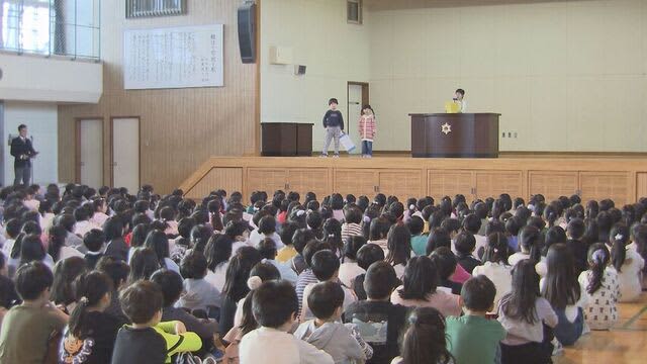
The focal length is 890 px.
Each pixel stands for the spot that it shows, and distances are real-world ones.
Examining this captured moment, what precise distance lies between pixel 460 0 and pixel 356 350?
621 inches

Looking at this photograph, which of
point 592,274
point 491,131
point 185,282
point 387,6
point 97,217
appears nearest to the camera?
point 185,282

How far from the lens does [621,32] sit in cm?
1786

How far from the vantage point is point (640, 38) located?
1773 centimetres

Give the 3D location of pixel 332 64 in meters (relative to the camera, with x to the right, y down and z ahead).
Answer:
(0.18, -2.45, 18.59)

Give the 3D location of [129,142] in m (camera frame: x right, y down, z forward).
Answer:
(-3.98, -0.82, 18.39)

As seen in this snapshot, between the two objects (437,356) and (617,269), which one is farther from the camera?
(617,269)

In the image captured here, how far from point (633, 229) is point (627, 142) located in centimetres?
1020

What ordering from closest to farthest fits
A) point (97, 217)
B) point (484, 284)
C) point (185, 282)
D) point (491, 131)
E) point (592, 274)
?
point (484, 284)
point (185, 282)
point (592, 274)
point (97, 217)
point (491, 131)

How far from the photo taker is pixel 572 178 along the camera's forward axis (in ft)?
47.1

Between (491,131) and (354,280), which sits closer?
(354,280)

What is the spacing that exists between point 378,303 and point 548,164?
10.7m

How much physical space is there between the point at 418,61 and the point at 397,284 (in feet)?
49.6

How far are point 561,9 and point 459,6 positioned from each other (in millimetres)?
2123

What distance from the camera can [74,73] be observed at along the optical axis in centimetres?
1783

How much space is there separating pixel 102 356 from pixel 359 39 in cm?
1612

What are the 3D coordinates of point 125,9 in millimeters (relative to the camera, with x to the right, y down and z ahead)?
(-4034, -3518, 18266)

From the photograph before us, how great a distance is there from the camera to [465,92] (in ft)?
62.5

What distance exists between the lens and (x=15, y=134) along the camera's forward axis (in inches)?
693

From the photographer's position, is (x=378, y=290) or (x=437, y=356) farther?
(x=378, y=290)

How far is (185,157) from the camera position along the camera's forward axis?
58.5ft

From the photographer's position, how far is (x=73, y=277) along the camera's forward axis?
4.54 meters

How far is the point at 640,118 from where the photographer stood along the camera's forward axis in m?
17.7
